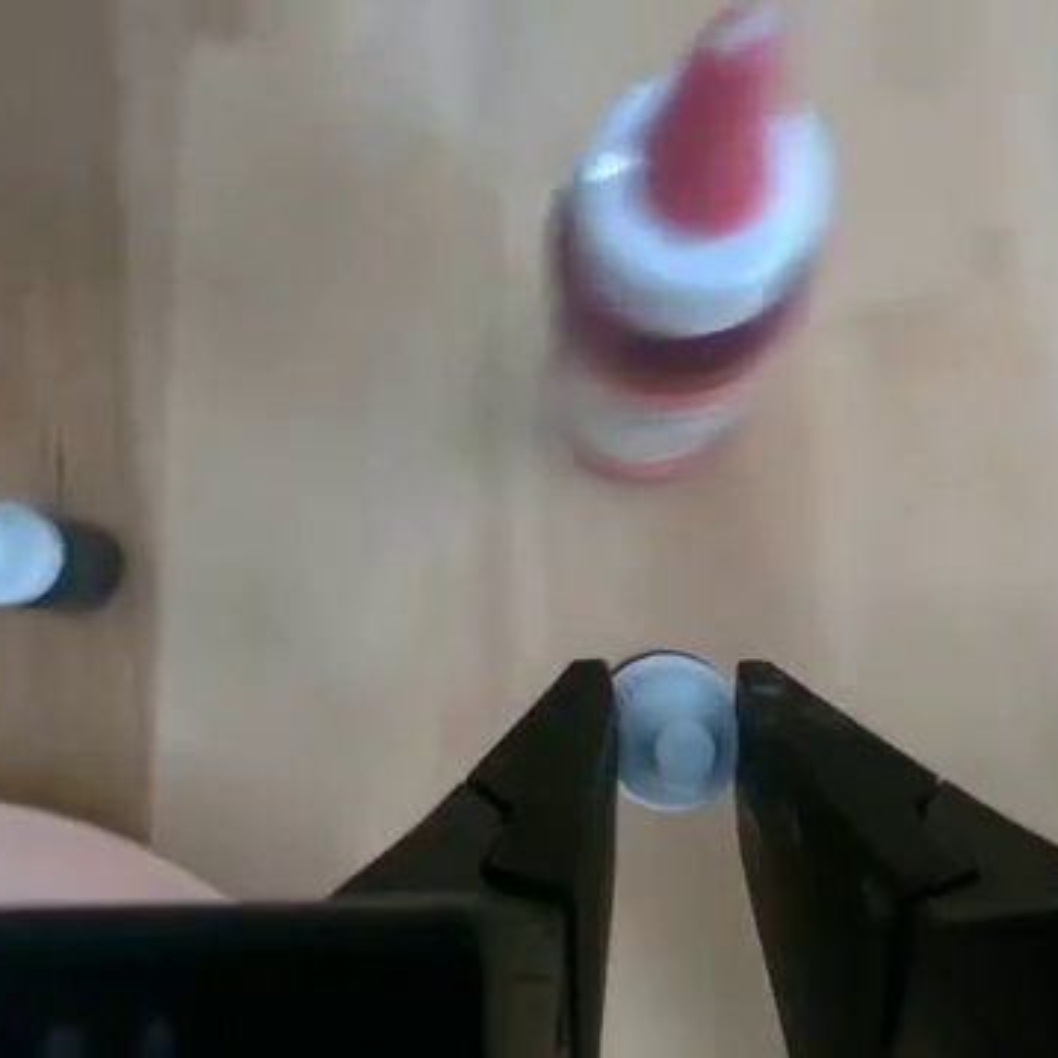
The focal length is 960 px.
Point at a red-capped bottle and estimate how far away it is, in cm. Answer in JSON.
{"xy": [695, 205], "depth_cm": 10.1}
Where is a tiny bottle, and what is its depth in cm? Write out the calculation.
Location: (4, 557)
Edges: (11, 608), (15, 504)
Span in pixels = sqrt((15 - 11)^2 + (608 - 504)^2) = 104 px
Real span ≈ 1.8 cm
Depth = focal length * real span / span in pixels = 960 * 1.8 / 104 = 16.6 cm
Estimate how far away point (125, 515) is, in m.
0.193
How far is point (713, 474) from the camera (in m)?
0.198
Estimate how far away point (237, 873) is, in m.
0.184
